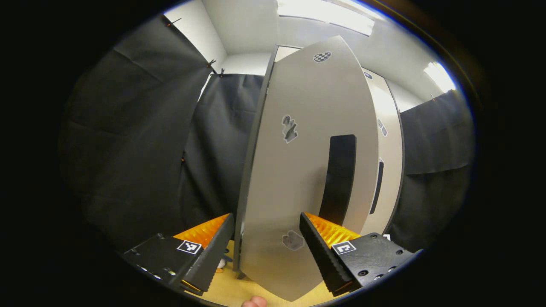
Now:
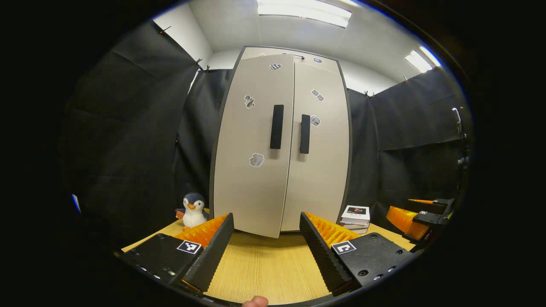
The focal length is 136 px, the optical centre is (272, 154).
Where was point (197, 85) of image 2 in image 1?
[209, 92]
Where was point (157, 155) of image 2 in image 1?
[158, 178]
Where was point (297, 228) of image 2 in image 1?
hidden
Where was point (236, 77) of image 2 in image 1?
[274, 87]
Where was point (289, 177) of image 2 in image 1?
hidden
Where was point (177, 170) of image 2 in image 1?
[184, 194]
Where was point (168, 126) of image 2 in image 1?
[172, 142]
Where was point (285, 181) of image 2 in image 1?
hidden
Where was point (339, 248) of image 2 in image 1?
on the gripper
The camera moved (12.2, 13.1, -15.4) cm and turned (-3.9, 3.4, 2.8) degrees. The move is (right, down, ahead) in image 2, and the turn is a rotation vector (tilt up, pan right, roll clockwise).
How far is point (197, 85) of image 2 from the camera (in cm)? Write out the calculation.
In image 1: (209, 92)
Lens distortion: too large to triangulate
Depth ≈ 88.2 cm
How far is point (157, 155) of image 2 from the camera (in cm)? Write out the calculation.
In image 1: (158, 178)
Lens distortion: too large to triangulate
Depth ≈ 66.3 cm
